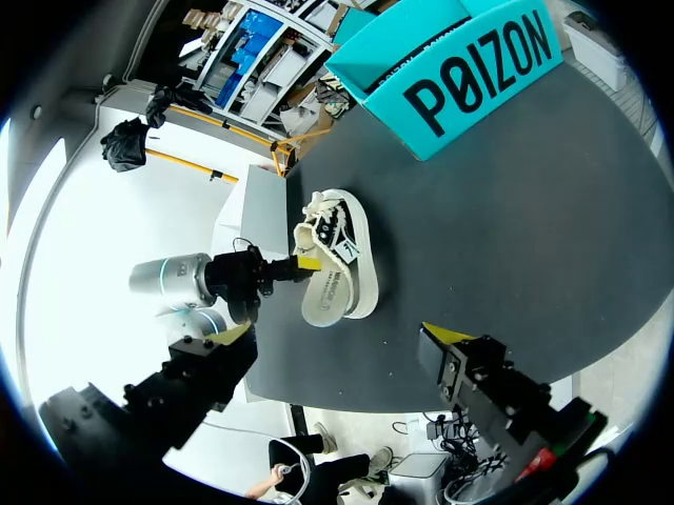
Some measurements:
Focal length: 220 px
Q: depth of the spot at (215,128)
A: 5.8 ft
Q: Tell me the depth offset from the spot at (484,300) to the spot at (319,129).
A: 5.9 ft
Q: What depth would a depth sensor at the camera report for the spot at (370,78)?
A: 1.3 ft
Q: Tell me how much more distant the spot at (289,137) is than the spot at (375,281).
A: 6.7 ft
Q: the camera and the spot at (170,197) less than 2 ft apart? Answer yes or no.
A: No
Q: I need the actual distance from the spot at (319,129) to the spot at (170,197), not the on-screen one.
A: 5.2 ft
